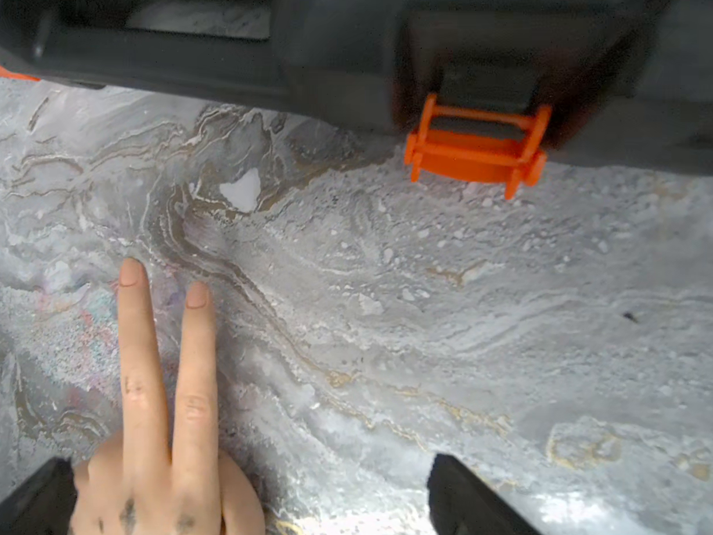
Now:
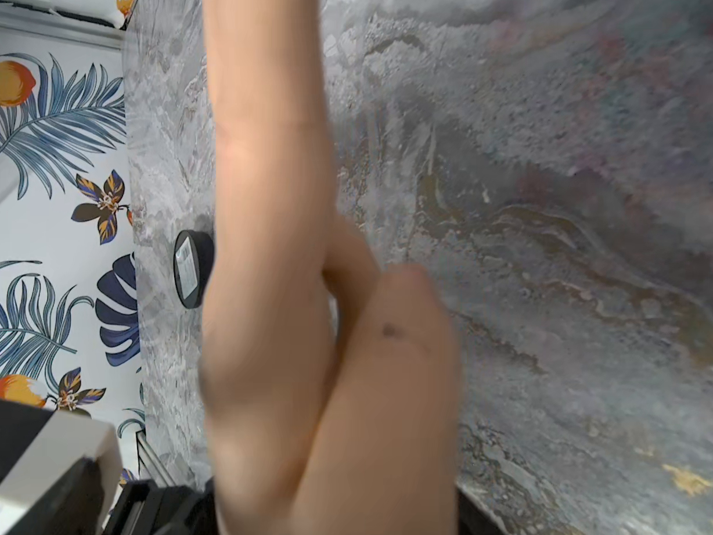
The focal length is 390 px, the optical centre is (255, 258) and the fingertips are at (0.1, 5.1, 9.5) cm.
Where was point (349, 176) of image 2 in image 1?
out of view
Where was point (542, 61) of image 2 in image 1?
[61, 321]
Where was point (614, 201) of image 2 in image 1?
[107, 405]
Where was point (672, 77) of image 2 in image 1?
[111, 338]
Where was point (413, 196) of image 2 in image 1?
[14, 408]
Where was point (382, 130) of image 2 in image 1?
out of view
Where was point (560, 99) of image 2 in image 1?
[74, 344]
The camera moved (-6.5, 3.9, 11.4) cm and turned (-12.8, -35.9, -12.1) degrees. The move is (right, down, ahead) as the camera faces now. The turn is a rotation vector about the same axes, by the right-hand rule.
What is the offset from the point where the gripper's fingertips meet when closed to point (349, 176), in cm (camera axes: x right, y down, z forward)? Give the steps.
Match in image 1: out of view, so can't triangulate
Estimated depth ≈ 23.9 cm
Right of the camera ≈ 5.8 cm
Down from the camera ≈ -4.7 cm
From the fingertips = (right, down, depth) − fingertips = (5.8, -4.7, 23.9) − (0.1, 5.1, 9.5) = (5.7, -9.8, 14.4) cm
Between the fingers? no
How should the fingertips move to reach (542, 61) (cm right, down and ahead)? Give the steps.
Match in image 1: (61, 321)
Lens distortion: small
With the camera's turn undone = (61, 321) rotated by (12.8, 35.9, 12.1) degrees = (321, 216)
Shift in x = 321 − 542 = -221 px
Pixels from centre = 321 − 255 = 66 px
Depth = (focal length × move right − pixels from centre × move ahead) ÷ shift = (390 × (-6.5) − 66 × 11.4) ÷ (-221) = (-2535 − 752.4) ÷ (-221) = -3287.4 ÷ (-221) = 14.9 cm
Right of the camera ≈ 11.0 cm
Down from the camera ≈ -7.0 cm
From the fingertips = (right, down, depth) − fingertips = (11.0, -7.0, 14.9) − (0.1, 5.1, 9.5) = (10.9, -12.1, 5.4) cm
Between the fingers? no
